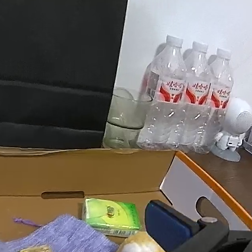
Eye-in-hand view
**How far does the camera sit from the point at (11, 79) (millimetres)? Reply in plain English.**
From where the picture was taken, the point at (11, 79) is about 382 mm away.

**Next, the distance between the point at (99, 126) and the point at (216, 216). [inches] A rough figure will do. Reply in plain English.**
The vector from the point at (99, 126) to the point at (216, 216) has a length of 9 in.

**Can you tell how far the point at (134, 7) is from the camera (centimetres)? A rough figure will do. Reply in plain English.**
The camera is separated from the point at (134, 7) by 52 cm.

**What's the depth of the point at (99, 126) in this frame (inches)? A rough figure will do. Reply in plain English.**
From the lens, the point at (99, 126) is about 18 in away.

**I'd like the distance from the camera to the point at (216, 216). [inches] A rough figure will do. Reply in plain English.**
The point at (216, 216) lies at roughly 14 in from the camera.

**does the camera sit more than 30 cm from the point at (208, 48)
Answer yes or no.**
Yes

